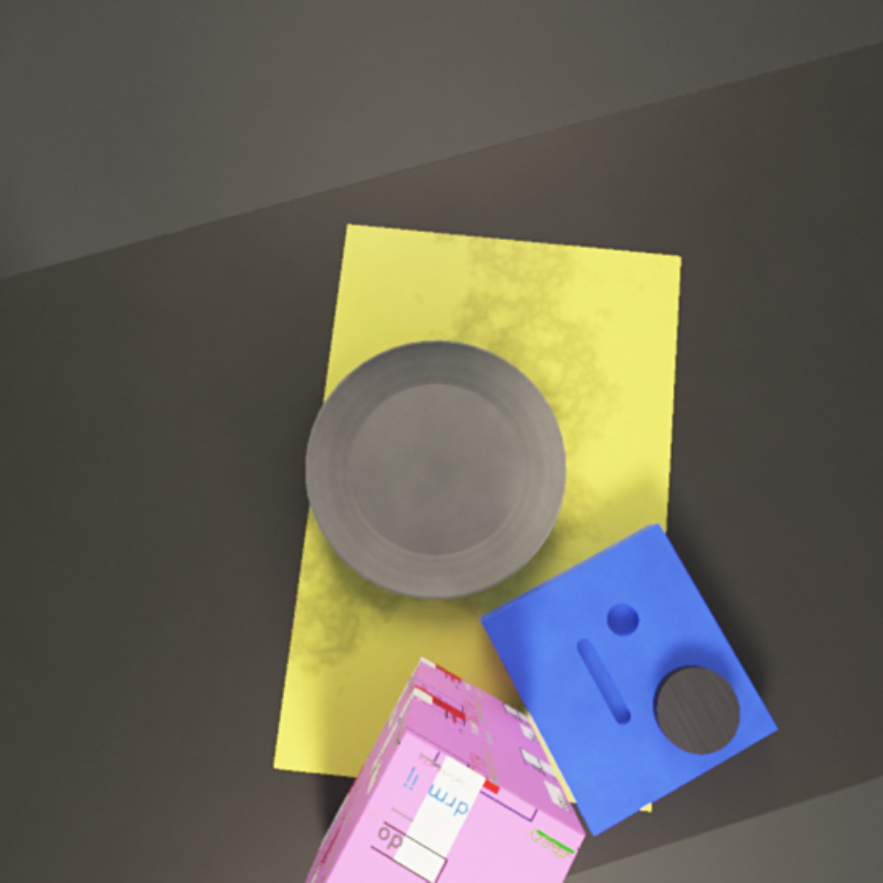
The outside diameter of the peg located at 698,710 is 5.3 cm.
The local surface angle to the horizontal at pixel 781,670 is 0°.
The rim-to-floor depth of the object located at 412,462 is 1.1 cm.
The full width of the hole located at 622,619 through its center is 2.1 cm.
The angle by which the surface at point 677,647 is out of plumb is 90°.
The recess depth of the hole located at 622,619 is 0.8 cm.
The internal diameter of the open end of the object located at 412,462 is 18.0 cm.
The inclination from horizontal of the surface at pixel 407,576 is 21°.
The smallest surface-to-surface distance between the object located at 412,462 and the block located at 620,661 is 1.5 cm.
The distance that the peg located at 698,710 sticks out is 0.9 cm.
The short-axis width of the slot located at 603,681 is 1.1 cm.
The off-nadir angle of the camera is 9°.
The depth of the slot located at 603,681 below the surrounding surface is 0.5 cm.
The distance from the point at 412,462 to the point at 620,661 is 19.4 cm.
